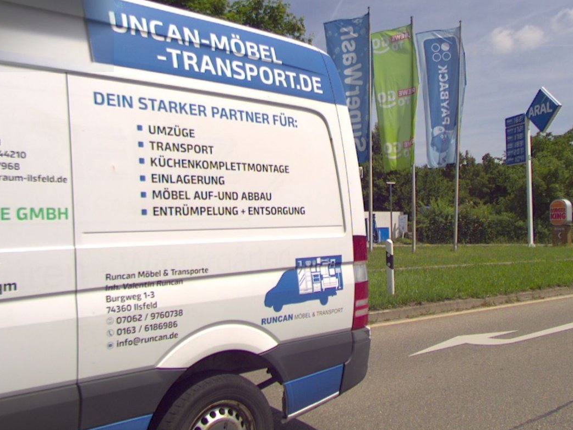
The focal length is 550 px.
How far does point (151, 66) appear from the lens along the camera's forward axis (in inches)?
105

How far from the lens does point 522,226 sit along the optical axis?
3570 cm

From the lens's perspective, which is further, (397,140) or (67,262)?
(397,140)

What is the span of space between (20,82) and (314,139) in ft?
5.46

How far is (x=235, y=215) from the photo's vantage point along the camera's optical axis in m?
2.97

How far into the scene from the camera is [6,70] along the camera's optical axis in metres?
2.38

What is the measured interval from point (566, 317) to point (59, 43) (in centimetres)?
844

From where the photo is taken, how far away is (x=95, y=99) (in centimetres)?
260

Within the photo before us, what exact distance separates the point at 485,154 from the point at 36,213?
6009 centimetres

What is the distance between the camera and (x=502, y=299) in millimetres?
10168

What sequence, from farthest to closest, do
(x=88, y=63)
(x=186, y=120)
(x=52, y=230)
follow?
(x=186, y=120) → (x=88, y=63) → (x=52, y=230)

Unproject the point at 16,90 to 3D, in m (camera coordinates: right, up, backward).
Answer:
(-1.17, 0.52, -2.39)

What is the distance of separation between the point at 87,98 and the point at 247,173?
0.90 meters

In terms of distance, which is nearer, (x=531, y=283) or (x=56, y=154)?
(x=56, y=154)

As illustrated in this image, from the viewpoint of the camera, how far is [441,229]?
34.9 m

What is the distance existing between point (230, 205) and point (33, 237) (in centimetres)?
99

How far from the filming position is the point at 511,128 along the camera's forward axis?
2709 cm

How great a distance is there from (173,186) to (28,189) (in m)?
0.67

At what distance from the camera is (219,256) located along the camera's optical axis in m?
2.87

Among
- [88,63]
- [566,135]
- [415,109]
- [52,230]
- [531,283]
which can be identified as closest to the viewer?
[52,230]

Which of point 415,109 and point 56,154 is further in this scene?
point 415,109

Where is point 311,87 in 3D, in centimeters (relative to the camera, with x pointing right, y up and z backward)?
(16, 76, -341)

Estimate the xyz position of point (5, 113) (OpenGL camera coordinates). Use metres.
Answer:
(-1.19, 0.42, -2.34)
